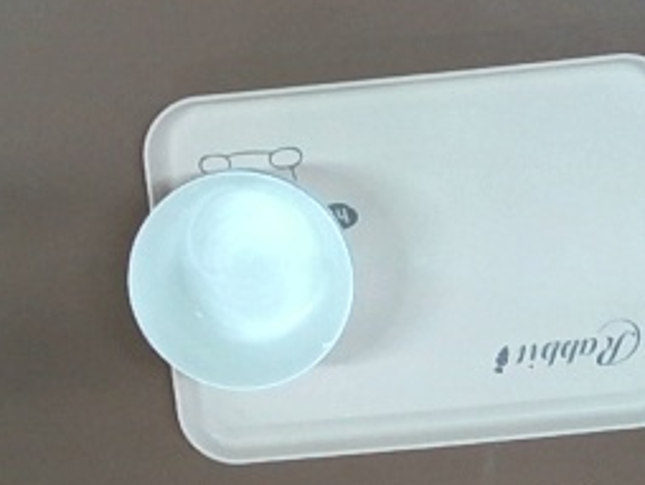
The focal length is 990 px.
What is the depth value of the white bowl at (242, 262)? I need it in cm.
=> 56 cm, roughly.
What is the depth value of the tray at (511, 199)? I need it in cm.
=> 57 cm, roughly.
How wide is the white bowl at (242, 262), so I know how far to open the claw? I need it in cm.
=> Best guess: 12 cm.
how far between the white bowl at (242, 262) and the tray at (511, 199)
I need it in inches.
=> Close to 6 in.
